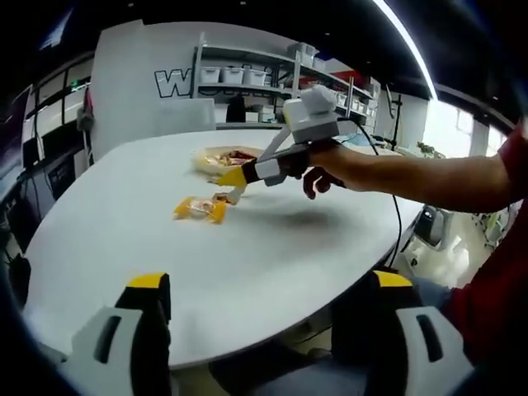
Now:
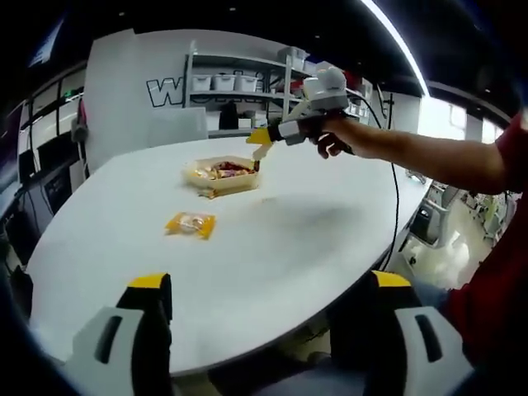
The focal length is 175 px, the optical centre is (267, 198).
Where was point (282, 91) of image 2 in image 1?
[290, 86]
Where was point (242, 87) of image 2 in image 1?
[251, 81]
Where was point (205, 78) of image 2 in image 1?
[214, 71]
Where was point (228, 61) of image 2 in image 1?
[237, 54]
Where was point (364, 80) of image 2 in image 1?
[372, 79]
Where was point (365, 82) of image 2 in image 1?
[373, 82]
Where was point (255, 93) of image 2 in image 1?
[263, 87]
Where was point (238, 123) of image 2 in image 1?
[246, 116]
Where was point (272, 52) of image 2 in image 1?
[282, 47]
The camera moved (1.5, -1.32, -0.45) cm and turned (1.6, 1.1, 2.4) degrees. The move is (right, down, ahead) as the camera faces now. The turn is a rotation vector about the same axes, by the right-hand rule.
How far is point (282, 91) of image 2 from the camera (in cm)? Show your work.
In image 1: (290, 86)
Lens distortion: too large to triangulate
Estimated depth ≈ 263.7 cm
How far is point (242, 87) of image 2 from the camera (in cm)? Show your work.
In image 1: (251, 81)
Lens distortion: too large to triangulate
Estimated depth ≈ 204.4 cm
